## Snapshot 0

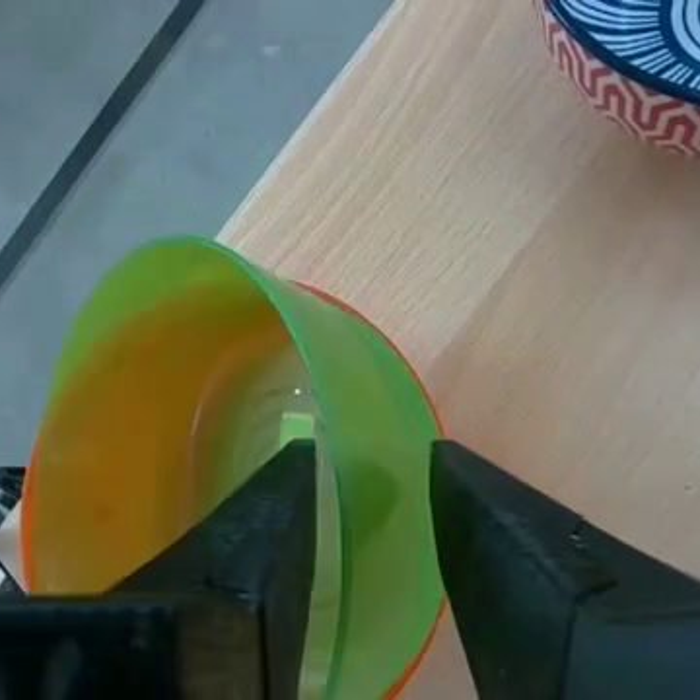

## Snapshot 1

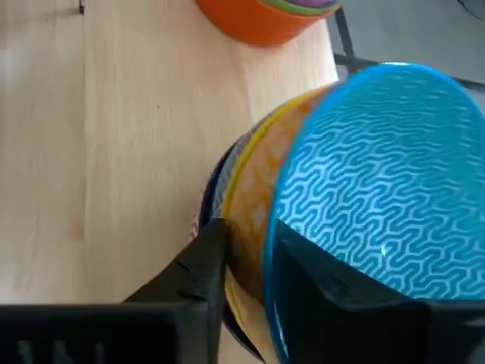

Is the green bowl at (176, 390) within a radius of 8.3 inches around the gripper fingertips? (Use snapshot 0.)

Yes

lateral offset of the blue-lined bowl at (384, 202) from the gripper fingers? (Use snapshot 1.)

Measured sideways from the fingers, the position of the blue-lined bowl at (384, 202) is 2.5 inches right.

